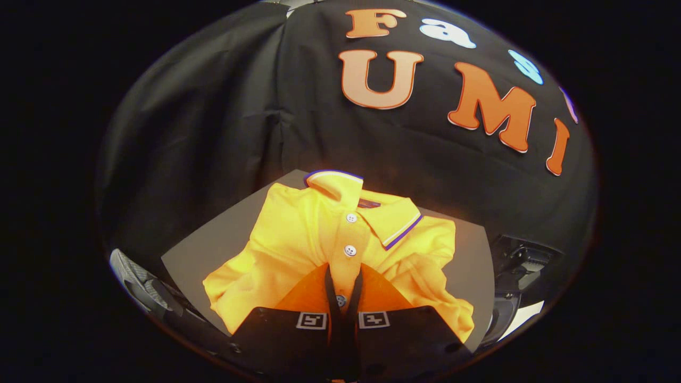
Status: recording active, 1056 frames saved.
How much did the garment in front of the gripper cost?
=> I can't tell its price from the photo.
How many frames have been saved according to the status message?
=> 1056 frames.
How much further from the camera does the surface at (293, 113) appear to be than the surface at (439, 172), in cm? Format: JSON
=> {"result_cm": 12.9}
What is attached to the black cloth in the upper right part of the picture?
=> Colourful cut-out letters.
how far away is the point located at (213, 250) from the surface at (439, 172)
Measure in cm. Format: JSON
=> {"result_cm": 79.4}
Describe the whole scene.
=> A yellow polo shirt with white buttons and a striped-edge collar lies on a grey surface in front of a gripper with two dark and orange fingers. Behind it is a black cloth with large letters, including an orange "UMI". The wide-angle view is rounded, with black around its edges.
